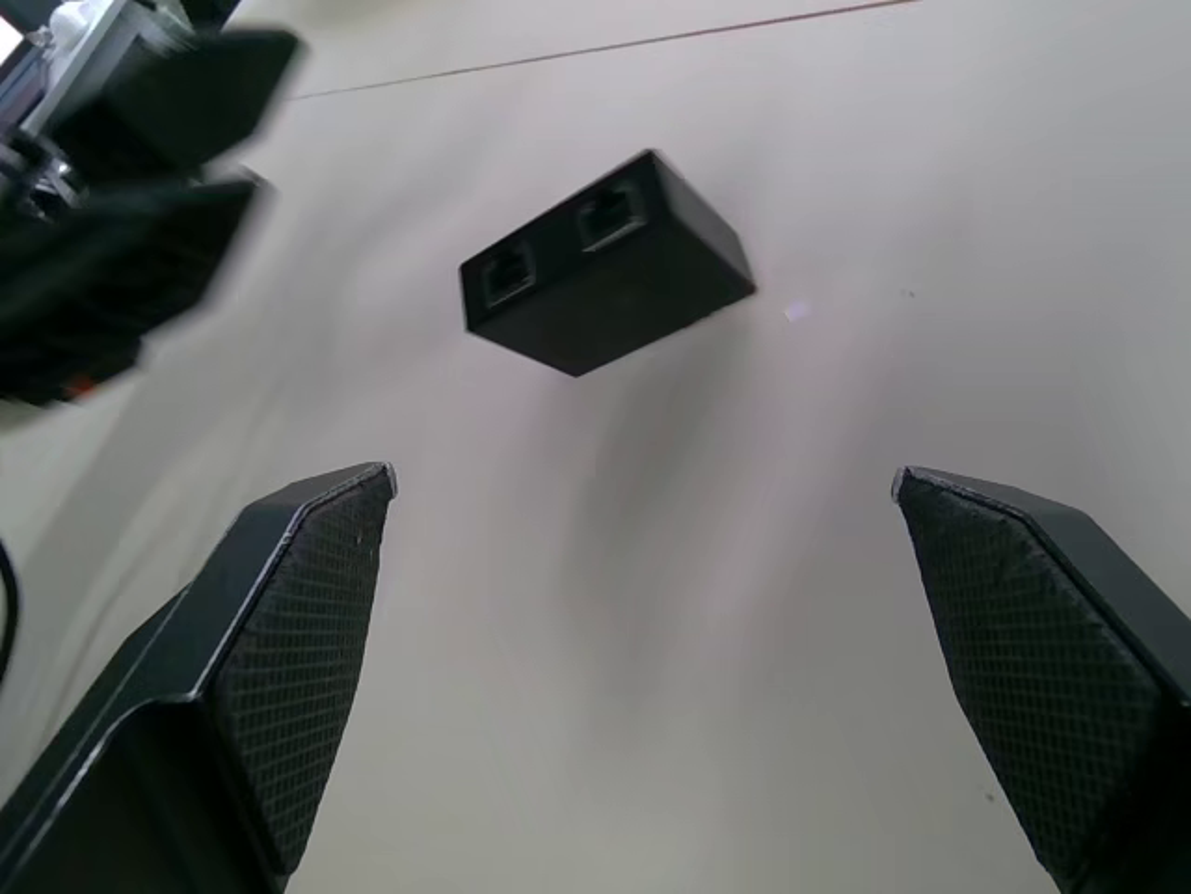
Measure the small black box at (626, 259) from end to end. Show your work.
Real size ≈ 6.0 cm
Edges: (477, 334), (716, 214)
Size in pixels = √((716 − 477)² + (334 − 214)²) = 267 px
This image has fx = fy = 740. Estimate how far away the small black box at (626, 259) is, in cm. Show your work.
Depth = focal length × real size / size in pixels = 740 × 6.0 / 267 = 16.6 cm
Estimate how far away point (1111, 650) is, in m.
0.06
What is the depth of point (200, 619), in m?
0.06
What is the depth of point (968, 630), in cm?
8.2
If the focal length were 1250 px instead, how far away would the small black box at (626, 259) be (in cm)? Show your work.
Depth = focal length × real size / size in pixels = 1250 × 6.0 / 267 = 28.1 cm
